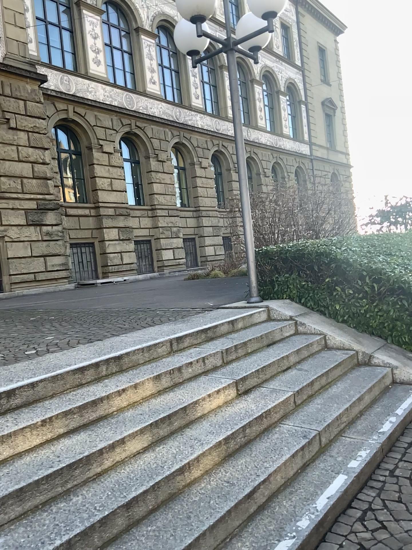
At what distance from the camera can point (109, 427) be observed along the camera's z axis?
2770 millimetres

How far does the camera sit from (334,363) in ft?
14.3

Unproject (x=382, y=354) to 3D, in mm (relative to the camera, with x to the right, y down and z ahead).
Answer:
(1840, 888, 4742)

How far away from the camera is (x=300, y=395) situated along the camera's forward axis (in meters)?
3.71

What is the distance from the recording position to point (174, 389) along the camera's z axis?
343cm

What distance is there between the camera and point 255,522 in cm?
244

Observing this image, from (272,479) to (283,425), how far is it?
0.66 meters

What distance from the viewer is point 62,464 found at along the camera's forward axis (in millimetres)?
2369

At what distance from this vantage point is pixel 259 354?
4270 millimetres

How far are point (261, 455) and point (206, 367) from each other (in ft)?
3.62

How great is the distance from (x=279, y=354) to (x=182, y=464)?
194 cm

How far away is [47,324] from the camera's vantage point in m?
4.99

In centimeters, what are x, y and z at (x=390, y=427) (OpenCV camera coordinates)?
(140, 120, 344)

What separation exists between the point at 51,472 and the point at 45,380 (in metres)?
0.87

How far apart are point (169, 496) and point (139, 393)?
0.90 meters

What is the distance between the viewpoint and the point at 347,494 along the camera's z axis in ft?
8.91

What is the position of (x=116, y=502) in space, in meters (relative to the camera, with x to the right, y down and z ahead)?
(-0.43, 1.14, 2.22)
